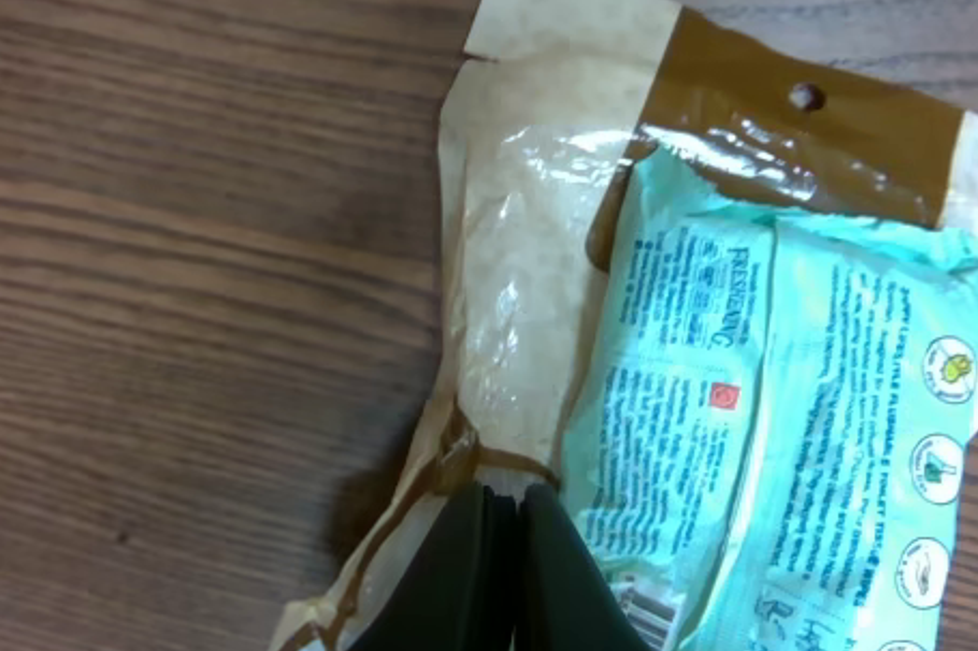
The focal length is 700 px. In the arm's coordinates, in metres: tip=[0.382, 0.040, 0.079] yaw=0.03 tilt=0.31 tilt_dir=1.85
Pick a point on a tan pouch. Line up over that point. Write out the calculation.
Tan pouch: pixel (523, 252)
Where the gripper would land: (517, 395)
Offset right in the image ≈ 0.000 m
Offset up in the image ≈ 0.030 m
Image right, in the arm's axes = (cos(yaw), sin(yaw)) = (cos(0.03), sin(0.03)) = (1.000, 0.030)
Image up, in the arm's axes = (-sin(yaw), cos(yaw)) = (-0.030, 1.000)
Move = offset right × image right + offset up × image up = 0.000 × (1.000, 0.030) + 0.030 × (-0.030, 1.000) = (-0.001, 0.030) m
Goal = tip + move = (0.382, 0.040) + (-0.001, 0.030) = (0.381, 0.070) m
Distance to move = √((-0.001)² + 0.030²) = 0.030 m
Lined up already (within 0.02 m)? 0.030 ≥ 0.02, so no
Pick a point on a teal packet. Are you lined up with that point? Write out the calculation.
Teal packet: pixel (783, 420)
Where the gripper would land: (517, 395)
Offset right in the image ≈ 0.051 m
Offset up in the image ≈ 0.000 m
Image right, in the arm's axes = (cos(yaw), sin(yaw)) = (cos(0.03), sin(0.03)) = (1.000, 0.030)
Image up, in the arm's axes = (-sin(yaw), cos(yaw)) = (-0.030, 1.000)
Move = offset right × image right + offset up × image up = 0.051 × (1.000, 0.030) + 0.000 × (-0.030, 1.000) = (0.051, 0.002) m
Goal = tip + move = (0.382, 0.040) + (0.051, 0.002) = (0.433, 0.042) m
Distance to move = √(0.051² + 0.002²) = 0.051 m
Lined up (within 0.02 m)? 0.051 ≥ 0.02, so no
